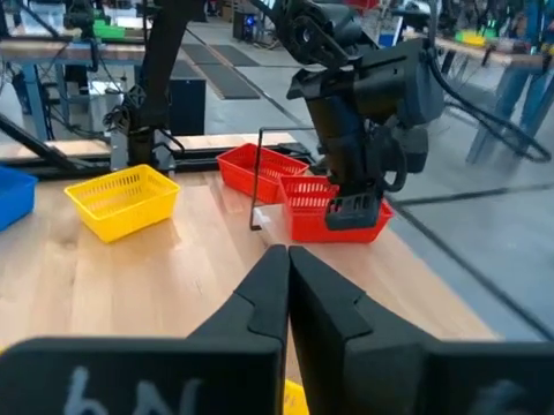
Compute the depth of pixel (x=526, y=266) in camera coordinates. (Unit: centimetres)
216.1 centimetres.
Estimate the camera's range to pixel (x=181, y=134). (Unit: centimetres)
266.2 centimetres.
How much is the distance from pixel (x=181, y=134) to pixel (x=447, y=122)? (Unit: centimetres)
279.6 centimetres.
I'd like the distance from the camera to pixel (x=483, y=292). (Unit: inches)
75.6 inches.
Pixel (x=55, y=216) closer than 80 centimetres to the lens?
Yes.
